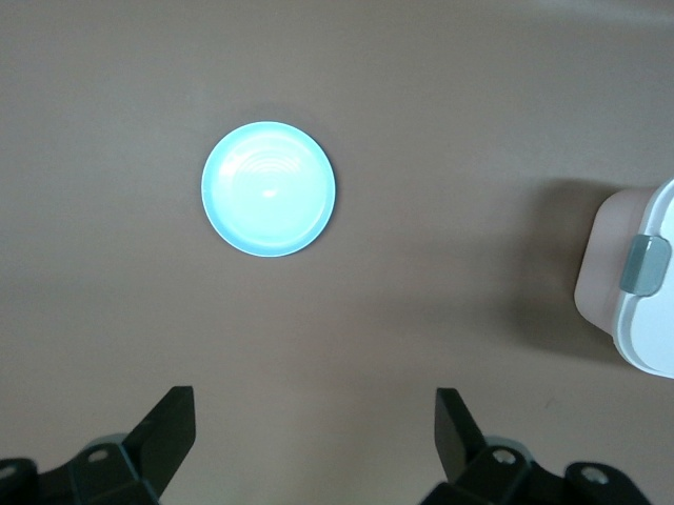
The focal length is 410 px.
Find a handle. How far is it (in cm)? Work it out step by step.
Pixel: (645, 286)
Edges: (637, 295), (655, 235)
Size in pixels = sqrt((655 - 637)**2 + (295 - 235)**2) = 63 px
Actual size ~ 6.6 cm
Depth = focal length * actual size / size in pixels = 410 * 6.6 / 63 = 43.0 cm
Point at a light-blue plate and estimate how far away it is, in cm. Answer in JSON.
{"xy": [268, 189], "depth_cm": 57.1}
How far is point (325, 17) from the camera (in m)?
0.545
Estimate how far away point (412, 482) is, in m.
0.647
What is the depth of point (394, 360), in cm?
61.6
